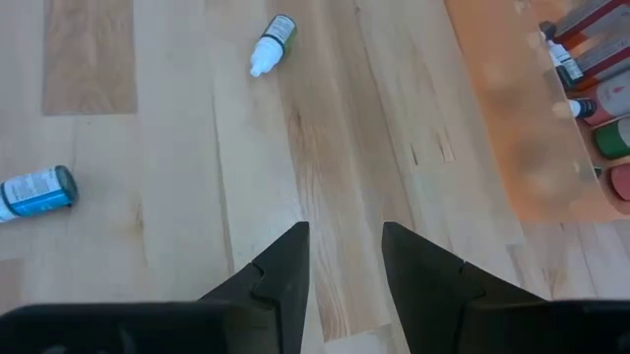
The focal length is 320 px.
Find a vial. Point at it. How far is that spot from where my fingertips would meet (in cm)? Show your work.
Where the fingertips would meet: pixel (347, 233), depth ≈ 10.9 cm
Vial: pixel (277, 38), depth ≈ 20.9 cm
Forward = object depth − fingertip depth = 20.9 − 10.9 = 10.0 cm
Right of the fingertips ≈ -3.6 cm
Down from the fingertips ≈ -11.0 cm
Distance = √(forward² + right² + down²) = √(10.0² + (-3.6)² + (-11.0)²) = 15.3 cm
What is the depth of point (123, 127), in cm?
18.1
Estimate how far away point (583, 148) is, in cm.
19.5
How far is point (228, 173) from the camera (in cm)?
19.2
